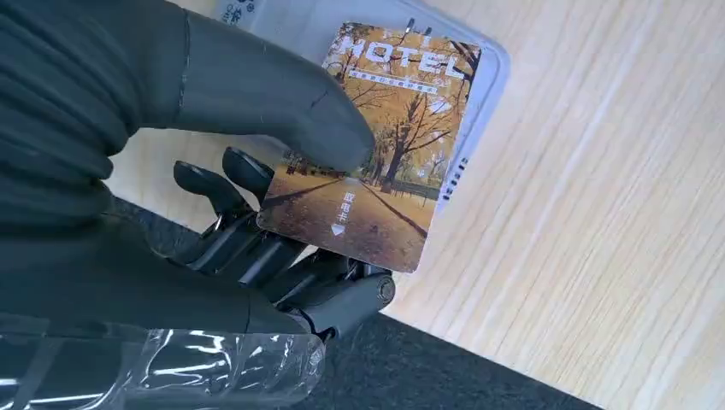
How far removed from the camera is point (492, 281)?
0.638 ft

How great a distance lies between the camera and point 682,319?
0.21 m

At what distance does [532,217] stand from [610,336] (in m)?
0.09

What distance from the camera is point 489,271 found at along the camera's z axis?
194 millimetres

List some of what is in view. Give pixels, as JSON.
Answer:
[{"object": "card", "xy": [386, 144]}]

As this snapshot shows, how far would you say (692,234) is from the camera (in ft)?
0.66

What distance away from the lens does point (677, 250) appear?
0.662 feet

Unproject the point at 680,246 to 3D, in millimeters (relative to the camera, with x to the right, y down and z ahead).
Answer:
(175, 21, 201)

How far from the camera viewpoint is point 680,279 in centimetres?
20.4

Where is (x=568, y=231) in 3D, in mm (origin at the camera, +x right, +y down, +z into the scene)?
(109, 12, 194)

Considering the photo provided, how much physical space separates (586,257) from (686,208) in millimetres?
61

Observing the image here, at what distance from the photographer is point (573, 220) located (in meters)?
0.19

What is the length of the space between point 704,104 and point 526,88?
0.10 meters

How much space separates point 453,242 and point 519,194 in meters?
0.04

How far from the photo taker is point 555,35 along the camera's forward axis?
7.07 inches
